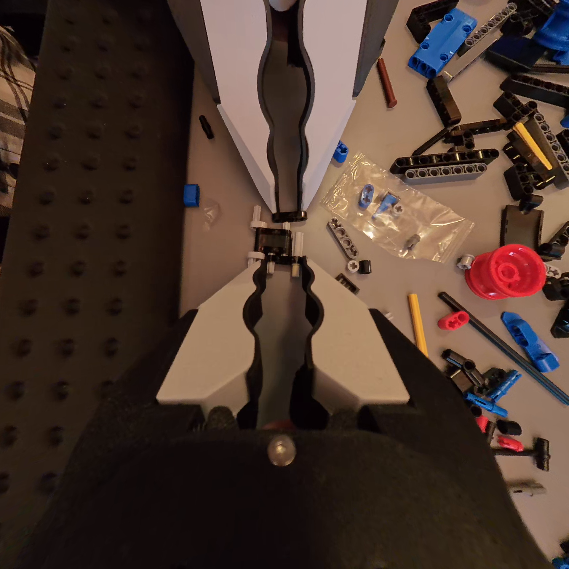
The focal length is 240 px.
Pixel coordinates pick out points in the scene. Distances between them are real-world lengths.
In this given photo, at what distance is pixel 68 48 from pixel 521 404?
1.197ft

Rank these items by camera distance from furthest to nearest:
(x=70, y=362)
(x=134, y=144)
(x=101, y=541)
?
(x=134, y=144) > (x=70, y=362) > (x=101, y=541)

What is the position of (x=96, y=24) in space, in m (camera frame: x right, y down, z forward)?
(-0.126, -0.175, 0.161)

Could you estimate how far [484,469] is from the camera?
0.165 ft

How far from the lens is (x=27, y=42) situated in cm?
31.3

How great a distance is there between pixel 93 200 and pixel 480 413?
0.26 metres

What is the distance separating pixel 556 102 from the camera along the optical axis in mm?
175

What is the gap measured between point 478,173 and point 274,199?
0.14 meters

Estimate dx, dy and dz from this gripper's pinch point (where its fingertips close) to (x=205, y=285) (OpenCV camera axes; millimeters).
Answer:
(-52, 16, 2)

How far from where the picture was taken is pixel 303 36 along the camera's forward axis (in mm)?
99

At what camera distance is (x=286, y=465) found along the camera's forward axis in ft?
0.16

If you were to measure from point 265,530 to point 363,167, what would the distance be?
18.5 centimetres

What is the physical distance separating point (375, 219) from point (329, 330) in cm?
10.7

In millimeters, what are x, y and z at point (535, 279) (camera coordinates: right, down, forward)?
(144, -3, 137)

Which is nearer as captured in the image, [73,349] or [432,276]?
[73,349]

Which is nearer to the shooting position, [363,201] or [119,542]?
[119,542]

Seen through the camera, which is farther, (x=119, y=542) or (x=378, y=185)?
(x=378, y=185)

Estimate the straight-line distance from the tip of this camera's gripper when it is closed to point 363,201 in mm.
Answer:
67

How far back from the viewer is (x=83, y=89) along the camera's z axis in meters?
0.15

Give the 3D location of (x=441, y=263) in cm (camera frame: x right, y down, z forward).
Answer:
(9.9, -1.4, 15.1)

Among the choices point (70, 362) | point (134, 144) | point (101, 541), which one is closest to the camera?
point (101, 541)

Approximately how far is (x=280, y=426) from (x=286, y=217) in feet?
0.42

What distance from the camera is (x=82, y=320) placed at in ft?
0.43

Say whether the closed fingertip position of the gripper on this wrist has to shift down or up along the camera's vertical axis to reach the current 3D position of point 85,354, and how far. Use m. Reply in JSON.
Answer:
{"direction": "down", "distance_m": 0.052}

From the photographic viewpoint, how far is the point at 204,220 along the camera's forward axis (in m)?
0.16

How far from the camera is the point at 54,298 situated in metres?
0.13

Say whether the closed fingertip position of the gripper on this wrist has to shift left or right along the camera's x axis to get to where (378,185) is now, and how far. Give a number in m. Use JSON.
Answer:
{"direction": "right", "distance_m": 0.064}
